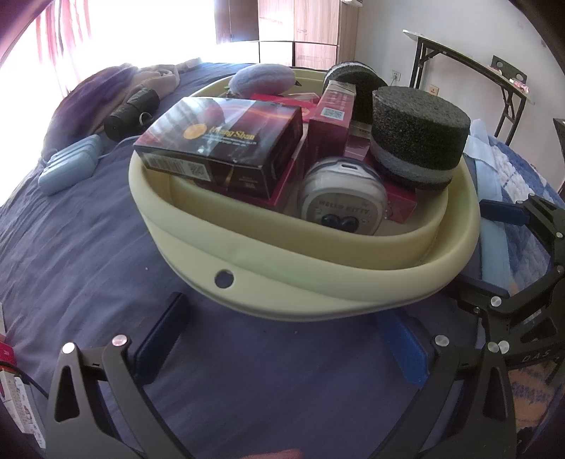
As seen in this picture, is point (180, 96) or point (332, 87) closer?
point (332, 87)

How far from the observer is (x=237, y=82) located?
0.153m

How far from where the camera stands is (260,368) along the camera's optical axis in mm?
92

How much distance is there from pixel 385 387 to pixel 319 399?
35 mm

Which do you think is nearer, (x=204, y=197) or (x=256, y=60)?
(x=204, y=197)

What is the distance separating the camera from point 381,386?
83 mm

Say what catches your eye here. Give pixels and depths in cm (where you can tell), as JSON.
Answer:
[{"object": "pale yellow tub", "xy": [282, 279]}, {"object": "dark box", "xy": [226, 148]}, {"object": "white Hello Kitty case", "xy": [341, 201]}, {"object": "purple pouch", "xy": [261, 79], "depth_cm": 14.8}, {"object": "light blue case", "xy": [69, 167]}, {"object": "folding table", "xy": [462, 59]}]

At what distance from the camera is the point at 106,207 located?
15.8cm

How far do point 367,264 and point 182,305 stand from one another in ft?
0.299

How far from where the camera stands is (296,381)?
8.8cm

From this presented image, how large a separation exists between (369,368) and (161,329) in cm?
10.1

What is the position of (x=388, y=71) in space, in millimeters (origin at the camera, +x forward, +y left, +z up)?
(1313, -926, 1392)

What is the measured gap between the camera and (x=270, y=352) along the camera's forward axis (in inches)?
3.82

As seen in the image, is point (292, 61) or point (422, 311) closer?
point (422, 311)

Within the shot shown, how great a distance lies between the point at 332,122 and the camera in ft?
0.347

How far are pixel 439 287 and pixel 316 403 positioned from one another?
0.075 meters

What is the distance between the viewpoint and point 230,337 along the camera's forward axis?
0.101 metres

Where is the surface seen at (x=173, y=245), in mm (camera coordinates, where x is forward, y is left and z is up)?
(84, 44, -4)
